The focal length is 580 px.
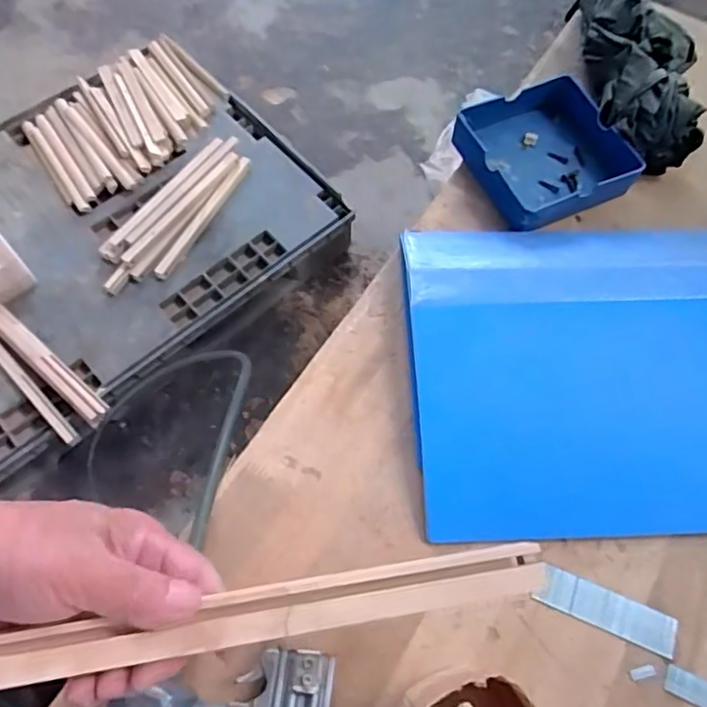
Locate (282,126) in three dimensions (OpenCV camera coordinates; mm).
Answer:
(-205, -662, 1682)

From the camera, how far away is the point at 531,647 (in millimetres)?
425

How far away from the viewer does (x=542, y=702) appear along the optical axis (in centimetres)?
41.0

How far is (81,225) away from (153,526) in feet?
3.962

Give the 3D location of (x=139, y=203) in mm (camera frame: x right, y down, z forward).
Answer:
(-498, -350, 1346)

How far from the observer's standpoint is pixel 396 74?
5.840 ft

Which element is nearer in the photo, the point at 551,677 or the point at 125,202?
the point at 551,677

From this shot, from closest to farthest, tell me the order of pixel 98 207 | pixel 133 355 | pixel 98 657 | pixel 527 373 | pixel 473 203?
1. pixel 98 657
2. pixel 527 373
3. pixel 473 203
4. pixel 133 355
5. pixel 98 207

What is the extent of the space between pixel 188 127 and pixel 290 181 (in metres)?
0.299

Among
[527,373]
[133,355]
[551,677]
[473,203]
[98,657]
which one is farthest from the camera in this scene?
[133,355]

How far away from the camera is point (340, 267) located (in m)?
1.452

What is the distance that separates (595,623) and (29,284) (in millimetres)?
1212

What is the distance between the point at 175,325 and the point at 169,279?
0.382 ft

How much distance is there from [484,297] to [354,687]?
0.322 m

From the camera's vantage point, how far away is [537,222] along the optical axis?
0.565m

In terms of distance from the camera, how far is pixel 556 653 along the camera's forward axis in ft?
1.393

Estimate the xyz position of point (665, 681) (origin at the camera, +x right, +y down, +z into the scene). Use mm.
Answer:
(223, 235, 414)

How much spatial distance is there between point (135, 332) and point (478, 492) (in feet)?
3.136

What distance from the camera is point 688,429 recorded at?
48.1 centimetres

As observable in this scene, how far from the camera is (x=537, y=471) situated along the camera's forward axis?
472 millimetres

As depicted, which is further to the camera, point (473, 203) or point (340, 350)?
point (473, 203)

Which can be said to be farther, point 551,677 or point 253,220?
point 253,220

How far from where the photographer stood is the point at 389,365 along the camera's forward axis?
51.4cm
